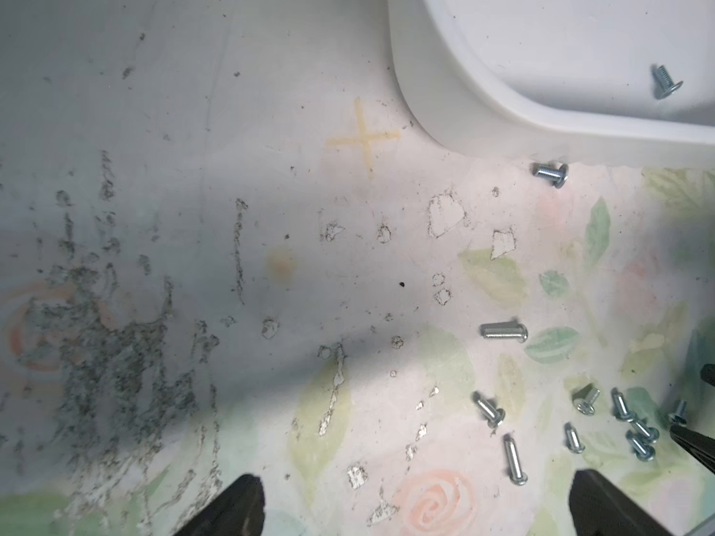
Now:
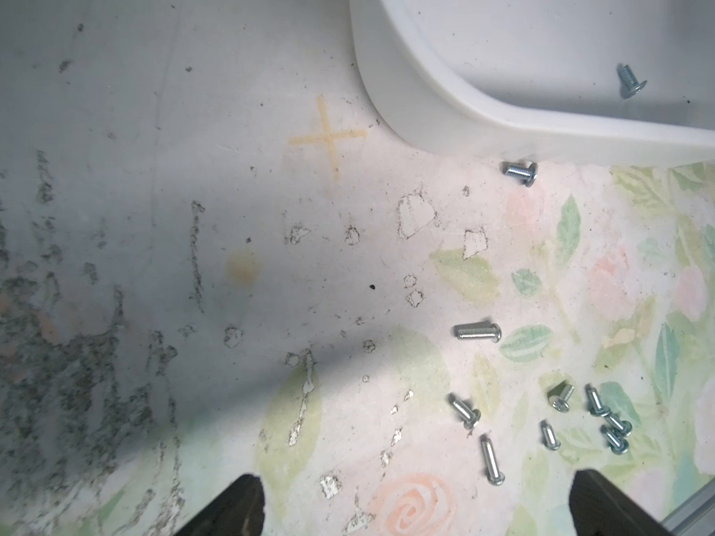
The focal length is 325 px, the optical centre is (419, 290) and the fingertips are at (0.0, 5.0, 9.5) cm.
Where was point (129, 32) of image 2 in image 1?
[185, 40]
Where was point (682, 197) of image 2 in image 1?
out of view
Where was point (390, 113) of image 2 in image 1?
[424, 115]
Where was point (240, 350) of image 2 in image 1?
[276, 341]
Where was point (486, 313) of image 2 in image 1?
[512, 314]
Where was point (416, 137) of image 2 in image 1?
[448, 138]
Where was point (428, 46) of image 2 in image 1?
[467, 46]
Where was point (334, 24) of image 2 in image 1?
[373, 30]
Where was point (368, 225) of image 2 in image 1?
[399, 224]
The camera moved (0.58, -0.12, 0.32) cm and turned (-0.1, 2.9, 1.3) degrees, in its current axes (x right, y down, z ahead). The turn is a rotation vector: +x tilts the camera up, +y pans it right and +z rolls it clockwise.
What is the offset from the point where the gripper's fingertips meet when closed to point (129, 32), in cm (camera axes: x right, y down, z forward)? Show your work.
In image 1: (185, 40)
Lens distortion: small
With the camera's turn undone = (185, 40) rotated by (0.1, -2.9, -1.3) degrees = (153, 35)
Disparity in x = 153 − 129 = 24 px
Pixels from centre = 153 − 419 = -266 px
Depth = (focal length × move right − pixels from centre × move ahead) / disparity = (325 × 0.58 − (-266) × 0.32) / 24 = (188.5 − (-85.12)) / 24 = 273.62 / 24 = 11.4 cm
Right of the camera ≈ -10.2 cm
Down from the camera ≈ -8.5 cm
From the fingertips = (right, down, depth) − fingertips = (-10.2, -8.5, 11.4) − (0.0, 5.0, 9.5) = (-10.2, -13.5, 1.9) cm
Between the fingers? no
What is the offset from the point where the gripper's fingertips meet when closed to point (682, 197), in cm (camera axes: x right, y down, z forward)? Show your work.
In image 1: out of view, so can't triangulate
Depth by eye ≈ 22.5 cm
Right of the camera ≈ 18.2 cm
Down from the camera ≈ -6.0 cm
From the fingertips = (right, down, depth) − fingertips = (18.2, -6.0, 22.5) − (0.0, 5.0, 9.5) = (18.2, -11.0, 13.0) cm
Between the fingers? no
